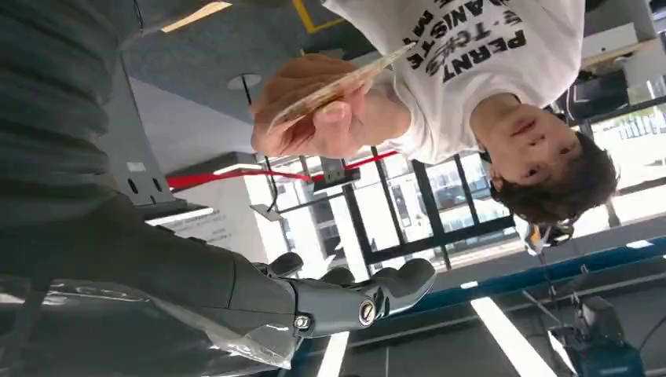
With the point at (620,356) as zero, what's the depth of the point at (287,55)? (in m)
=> 0.96m.
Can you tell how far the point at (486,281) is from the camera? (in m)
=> 3.48m.
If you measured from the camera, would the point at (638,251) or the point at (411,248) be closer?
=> The point at (638,251).
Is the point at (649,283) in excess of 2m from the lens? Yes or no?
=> Yes.
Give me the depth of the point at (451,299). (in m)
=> 3.58m.
